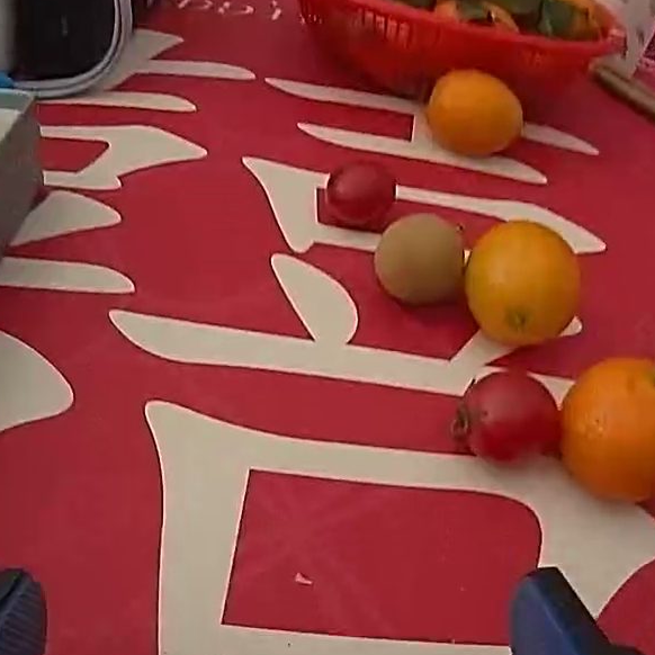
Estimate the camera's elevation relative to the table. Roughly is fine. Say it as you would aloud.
Thirteen centimetres
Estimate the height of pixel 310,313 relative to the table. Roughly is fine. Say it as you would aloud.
Zero centimetres
